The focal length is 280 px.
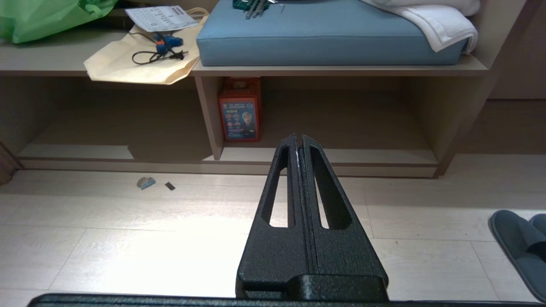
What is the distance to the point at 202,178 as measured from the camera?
3.436 ft

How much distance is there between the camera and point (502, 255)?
79.8cm

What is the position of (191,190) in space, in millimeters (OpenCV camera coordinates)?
(-301, 128, 1000)

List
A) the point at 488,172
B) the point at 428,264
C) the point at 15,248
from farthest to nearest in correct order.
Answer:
the point at 488,172
the point at 15,248
the point at 428,264

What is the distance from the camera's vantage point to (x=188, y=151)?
105.4cm

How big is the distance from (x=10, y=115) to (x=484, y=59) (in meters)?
1.59

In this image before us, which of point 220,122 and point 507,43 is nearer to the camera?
point 507,43

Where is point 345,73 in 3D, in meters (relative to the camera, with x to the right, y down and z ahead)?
(0.197, -0.225, 0.766)

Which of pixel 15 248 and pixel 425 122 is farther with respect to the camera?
pixel 425 122

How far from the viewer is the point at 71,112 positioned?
124.4 cm

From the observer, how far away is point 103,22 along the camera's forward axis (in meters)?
1.04

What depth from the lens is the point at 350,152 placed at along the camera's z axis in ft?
3.36

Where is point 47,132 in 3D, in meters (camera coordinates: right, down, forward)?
(-0.949, -0.094, 1.145)

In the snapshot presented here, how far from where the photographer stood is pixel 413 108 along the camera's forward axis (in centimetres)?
117.1

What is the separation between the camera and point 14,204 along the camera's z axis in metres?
0.97

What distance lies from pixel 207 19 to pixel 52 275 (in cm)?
86.4

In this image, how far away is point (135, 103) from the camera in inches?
50.88

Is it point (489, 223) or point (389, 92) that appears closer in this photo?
point (489, 223)

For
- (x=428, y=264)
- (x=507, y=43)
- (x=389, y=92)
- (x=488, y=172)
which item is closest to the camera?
(x=507, y=43)

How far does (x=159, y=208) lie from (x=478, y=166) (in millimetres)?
1188

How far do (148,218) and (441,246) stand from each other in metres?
0.93

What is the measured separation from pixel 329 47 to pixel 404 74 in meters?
0.22

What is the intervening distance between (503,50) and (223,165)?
0.89 m
